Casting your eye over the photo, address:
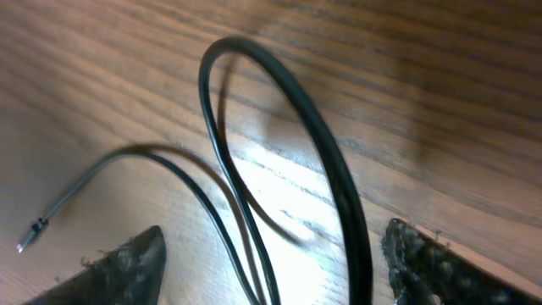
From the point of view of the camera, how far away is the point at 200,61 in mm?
133

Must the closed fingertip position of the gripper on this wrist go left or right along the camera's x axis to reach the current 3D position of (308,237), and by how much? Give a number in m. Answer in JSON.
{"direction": "right", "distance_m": 0.021}

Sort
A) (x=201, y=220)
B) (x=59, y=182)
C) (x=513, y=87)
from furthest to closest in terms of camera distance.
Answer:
(x=59, y=182) → (x=201, y=220) → (x=513, y=87)

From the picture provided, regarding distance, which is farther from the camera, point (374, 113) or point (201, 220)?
point (201, 220)

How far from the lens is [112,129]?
0.538 feet

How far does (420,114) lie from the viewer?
0.110m

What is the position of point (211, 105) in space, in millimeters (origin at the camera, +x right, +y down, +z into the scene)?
(-29, -23, 138)

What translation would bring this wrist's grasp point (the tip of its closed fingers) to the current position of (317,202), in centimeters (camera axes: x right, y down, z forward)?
(2.4, -1.0, 4.1)

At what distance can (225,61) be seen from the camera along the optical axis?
0.423 feet

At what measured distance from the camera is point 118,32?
0.468 ft

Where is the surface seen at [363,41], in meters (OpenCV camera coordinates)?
(0.038, -0.044, 0.108)

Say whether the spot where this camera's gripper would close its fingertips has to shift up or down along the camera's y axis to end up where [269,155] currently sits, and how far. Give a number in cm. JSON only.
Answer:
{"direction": "up", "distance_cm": 3.3}

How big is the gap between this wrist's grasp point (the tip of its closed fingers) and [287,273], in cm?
7.0

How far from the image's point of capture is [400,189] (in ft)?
0.396

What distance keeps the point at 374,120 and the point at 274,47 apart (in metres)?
0.053

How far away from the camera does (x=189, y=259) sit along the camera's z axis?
17.6cm

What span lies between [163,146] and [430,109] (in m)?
0.133

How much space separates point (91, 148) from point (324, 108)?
5.85 inches

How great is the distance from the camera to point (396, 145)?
0.381 ft

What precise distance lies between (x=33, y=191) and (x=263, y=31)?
21.5 cm

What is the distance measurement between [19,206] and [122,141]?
13.6cm

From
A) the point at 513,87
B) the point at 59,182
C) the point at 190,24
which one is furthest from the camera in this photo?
the point at 59,182

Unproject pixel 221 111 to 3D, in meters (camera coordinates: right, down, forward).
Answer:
(-0.023, -0.020, 0.137)

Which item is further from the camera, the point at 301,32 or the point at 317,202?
the point at 317,202

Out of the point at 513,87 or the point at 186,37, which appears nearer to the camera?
the point at 513,87

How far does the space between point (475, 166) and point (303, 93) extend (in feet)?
0.248

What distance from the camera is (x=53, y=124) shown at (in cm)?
17.9
